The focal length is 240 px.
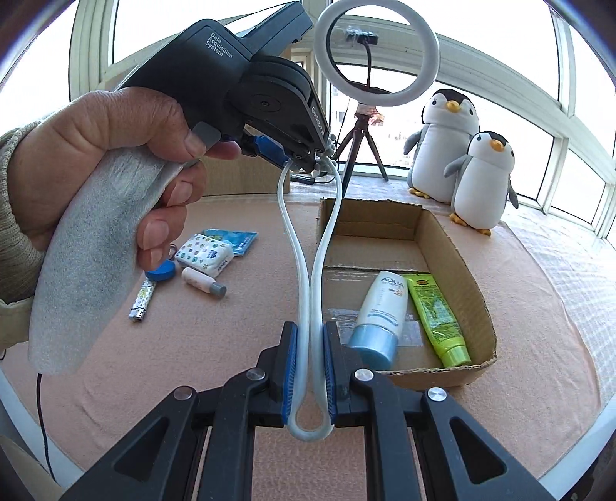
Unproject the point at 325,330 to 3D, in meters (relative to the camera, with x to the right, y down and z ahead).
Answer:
(0.008, 0.030, 0.111)

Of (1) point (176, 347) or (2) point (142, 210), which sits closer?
(2) point (142, 210)

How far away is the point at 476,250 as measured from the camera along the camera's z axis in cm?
36.5

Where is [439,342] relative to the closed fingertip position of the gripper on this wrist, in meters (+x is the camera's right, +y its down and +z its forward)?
(0.131, 0.040, 0.078)

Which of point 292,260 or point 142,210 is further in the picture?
point 292,260

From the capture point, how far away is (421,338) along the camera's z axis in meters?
0.235

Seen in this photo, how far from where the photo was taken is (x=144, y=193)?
7.3cm

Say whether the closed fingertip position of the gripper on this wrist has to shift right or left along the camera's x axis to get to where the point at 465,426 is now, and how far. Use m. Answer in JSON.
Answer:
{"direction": "right", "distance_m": 0.047}

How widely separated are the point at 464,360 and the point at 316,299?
6.64 inches

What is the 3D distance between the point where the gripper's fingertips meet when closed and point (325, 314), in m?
0.141

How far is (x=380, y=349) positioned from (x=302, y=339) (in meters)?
0.107

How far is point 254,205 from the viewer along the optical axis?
481 millimetres

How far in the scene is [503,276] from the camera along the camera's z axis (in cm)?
31.4

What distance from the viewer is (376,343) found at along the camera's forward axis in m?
0.196

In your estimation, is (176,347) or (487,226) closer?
(176,347)

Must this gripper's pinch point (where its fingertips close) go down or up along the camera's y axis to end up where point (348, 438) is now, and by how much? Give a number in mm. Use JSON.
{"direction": "down", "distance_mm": 114}

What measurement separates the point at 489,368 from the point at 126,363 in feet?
1.430

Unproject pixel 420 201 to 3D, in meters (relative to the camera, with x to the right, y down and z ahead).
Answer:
(0.263, -0.156, 0.508)

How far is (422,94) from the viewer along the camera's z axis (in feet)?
0.999

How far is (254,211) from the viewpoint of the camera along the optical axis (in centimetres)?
46.2

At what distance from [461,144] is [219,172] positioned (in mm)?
563

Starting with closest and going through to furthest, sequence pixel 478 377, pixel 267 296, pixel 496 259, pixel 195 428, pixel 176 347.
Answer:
pixel 195 428
pixel 478 377
pixel 176 347
pixel 267 296
pixel 496 259

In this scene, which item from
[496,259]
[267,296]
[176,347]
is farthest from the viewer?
[496,259]

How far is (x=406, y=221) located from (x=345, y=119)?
13.17 inches

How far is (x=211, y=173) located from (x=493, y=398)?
65.3 cm

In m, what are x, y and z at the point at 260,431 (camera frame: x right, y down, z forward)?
(-0.045, 0.149, 0.175)

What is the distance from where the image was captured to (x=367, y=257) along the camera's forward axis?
1.116ft
